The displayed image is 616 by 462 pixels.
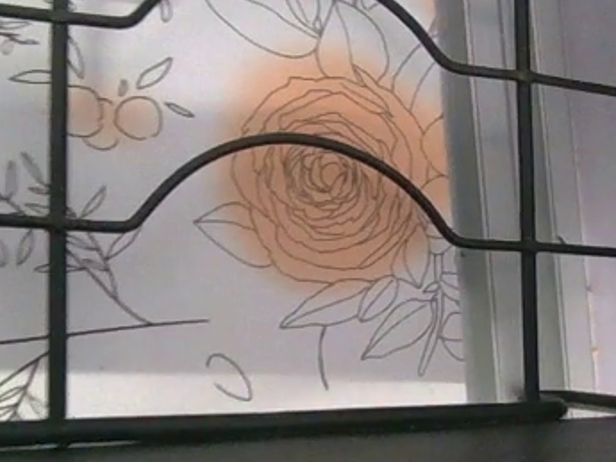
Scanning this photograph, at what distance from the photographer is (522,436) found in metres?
0.147

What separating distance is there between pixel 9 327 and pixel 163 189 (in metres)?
0.035

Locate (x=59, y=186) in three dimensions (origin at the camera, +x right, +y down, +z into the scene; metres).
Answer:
(-0.043, -0.008, 0.138)

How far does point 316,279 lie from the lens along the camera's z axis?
14.8 cm

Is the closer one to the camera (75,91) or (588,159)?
(75,91)

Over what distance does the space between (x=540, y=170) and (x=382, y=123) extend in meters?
0.037

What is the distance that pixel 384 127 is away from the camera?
0.510 feet

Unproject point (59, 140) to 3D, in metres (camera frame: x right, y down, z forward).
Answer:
(-0.043, -0.016, 0.139)

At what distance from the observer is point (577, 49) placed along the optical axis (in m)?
0.169

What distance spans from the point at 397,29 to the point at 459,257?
49 millimetres

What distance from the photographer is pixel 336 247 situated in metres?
0.149

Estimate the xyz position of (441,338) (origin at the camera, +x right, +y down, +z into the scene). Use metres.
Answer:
(0.027, 0.022, 0.153)

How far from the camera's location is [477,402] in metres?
0.152

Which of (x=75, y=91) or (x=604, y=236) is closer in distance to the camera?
(x=75, y=91)

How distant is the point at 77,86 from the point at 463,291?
3.27 inches

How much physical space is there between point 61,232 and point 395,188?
0.063 meters

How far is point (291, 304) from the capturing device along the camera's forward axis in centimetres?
14.6

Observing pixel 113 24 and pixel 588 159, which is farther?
pixel 588 159

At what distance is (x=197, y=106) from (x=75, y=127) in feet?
0.071

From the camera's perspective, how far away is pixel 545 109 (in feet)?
0.542

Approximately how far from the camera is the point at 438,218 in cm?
15.4
